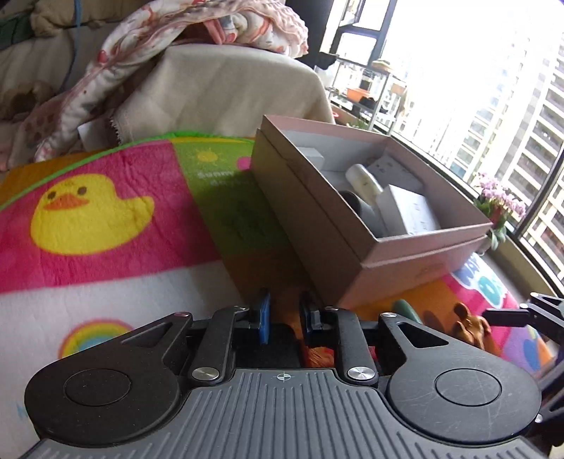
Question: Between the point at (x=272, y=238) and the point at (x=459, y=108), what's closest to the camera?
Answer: The point at (x=272, y=238) is the nearer one.

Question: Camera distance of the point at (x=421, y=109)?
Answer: 199.6 centimeters, roughly.

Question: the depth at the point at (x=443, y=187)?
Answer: It's about 27.3 centimeters away.

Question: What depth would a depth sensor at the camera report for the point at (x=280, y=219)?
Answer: I'd say 23.3 centimeters.

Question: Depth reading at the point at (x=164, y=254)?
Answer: That's 17.8 centimeters.

